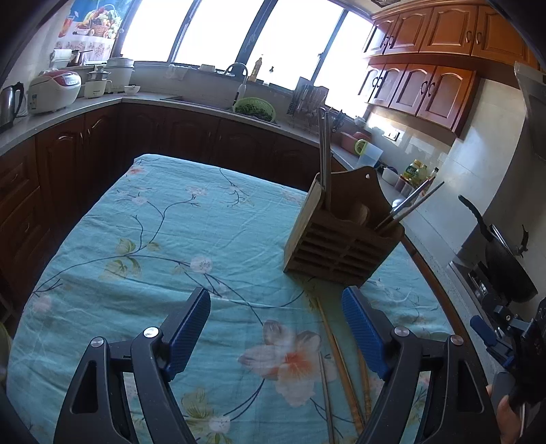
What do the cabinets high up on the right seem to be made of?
Brown wood
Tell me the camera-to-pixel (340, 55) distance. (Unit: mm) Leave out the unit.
1389
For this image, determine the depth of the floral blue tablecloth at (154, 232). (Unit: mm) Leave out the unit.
296
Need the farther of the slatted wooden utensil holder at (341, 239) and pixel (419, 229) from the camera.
pixel (419, 229)
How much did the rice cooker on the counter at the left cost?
I can't tell its price from the photo.
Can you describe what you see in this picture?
I see my two black gripper fingers over a kitchen table with a flowered cloth, a brown holder with sticks or utensils in and near it, and counters and cabinets around the room.
